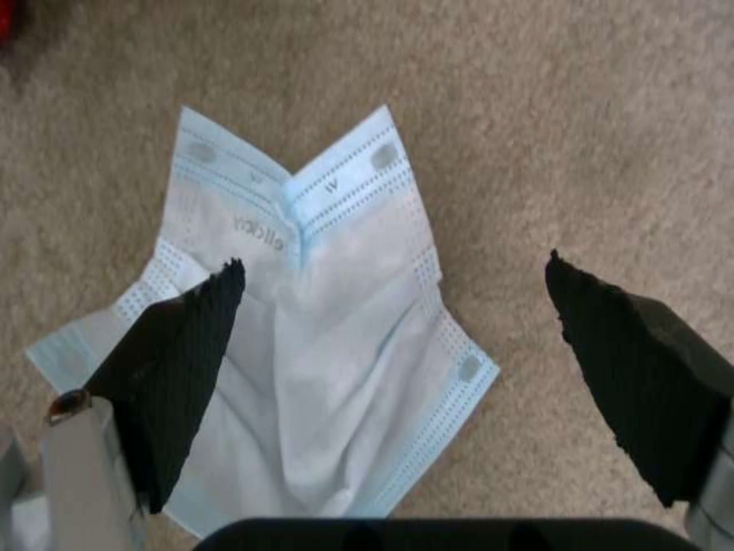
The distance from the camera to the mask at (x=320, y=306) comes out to 14.1cm.
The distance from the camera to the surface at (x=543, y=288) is 14.3cm.
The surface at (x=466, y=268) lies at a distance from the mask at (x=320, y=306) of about 5.7cm.
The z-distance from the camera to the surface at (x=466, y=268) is 14.3cm.
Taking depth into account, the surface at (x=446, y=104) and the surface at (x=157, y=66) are 11.0cm apart.
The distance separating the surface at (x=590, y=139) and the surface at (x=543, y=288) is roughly 4.6cm.
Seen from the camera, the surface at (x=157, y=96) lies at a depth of 14.2cm.
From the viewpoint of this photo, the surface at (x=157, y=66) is 14.1cm away.
